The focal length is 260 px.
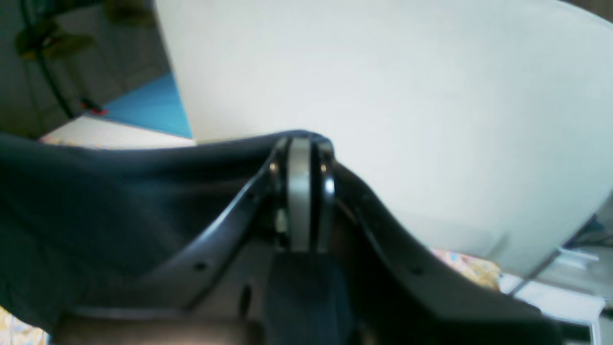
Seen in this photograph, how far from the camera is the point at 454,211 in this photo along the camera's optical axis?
1.725 ft

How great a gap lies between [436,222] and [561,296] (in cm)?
28.0

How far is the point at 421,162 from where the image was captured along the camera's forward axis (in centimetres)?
48.3

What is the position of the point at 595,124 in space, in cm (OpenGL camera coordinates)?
(41.0, 6.8, -36.6)

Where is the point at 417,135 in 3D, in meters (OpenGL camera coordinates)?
(0.191, 0.065, -0.454)

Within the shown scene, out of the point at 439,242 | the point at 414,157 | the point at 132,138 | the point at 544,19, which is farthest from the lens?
the point at 132,138

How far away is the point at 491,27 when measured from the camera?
0.33m

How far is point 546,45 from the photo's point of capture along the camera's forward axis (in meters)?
0.33

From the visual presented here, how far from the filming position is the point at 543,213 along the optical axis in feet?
1.56

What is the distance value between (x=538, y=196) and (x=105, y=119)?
4.200ft

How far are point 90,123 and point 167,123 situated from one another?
0.888ft

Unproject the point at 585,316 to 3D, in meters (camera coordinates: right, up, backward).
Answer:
(0.531, -0.273, -0.488)

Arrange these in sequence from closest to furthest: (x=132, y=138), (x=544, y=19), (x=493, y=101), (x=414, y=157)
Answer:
(x=544, y=19) → (x=493, y=101) → (x=414, y=157) → (x=132, y=138)

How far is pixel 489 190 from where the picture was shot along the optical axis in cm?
47.8

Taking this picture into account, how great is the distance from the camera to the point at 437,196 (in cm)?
51.6

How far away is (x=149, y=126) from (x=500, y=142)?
1.02m

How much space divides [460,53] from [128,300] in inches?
17.33

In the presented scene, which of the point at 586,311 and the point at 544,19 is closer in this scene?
the point at 544,19

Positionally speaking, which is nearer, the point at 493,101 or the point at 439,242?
the point at 493,101

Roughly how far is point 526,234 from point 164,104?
122.3 centimetres

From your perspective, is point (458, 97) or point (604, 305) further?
point (604, 305)

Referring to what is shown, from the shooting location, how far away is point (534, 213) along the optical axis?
480mm

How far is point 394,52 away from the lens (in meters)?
0.39
